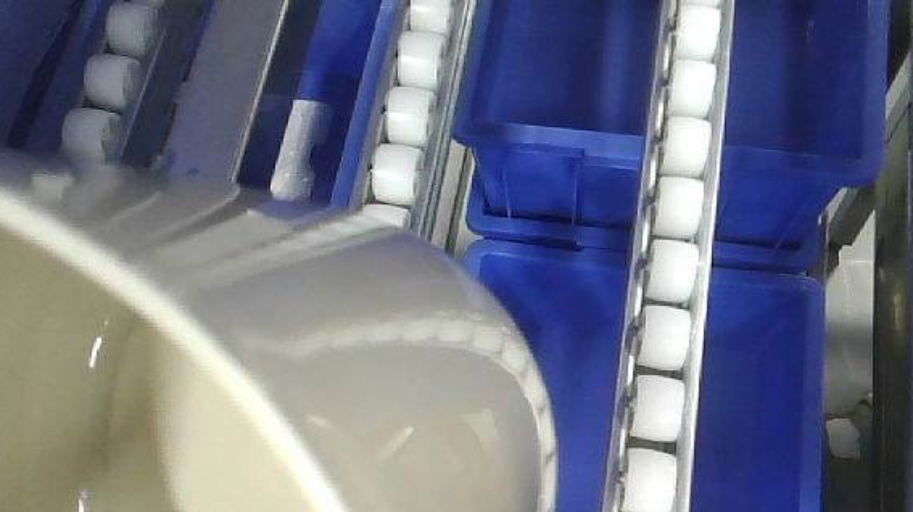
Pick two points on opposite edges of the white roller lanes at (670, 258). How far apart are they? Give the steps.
Physical size: about 2.8 cm
Edge pixels: (640, 255), (699, 261)
Size in pixels = sqrt((699 - 640)^2 + (261 - 255)^2) = 59 px
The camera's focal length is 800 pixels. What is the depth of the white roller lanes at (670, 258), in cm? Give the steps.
Distance = focal length * physical size / size in pixels = 800 * 2.8 / 59 = 38.0 cm
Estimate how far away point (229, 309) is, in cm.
6.8
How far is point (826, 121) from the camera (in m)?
0.729
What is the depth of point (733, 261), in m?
0.784
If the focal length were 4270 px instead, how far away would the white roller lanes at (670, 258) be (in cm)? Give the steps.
Distance = focal length * physical size / size in pixels = 4270 * 2.8 / 59 = 202.6 cm
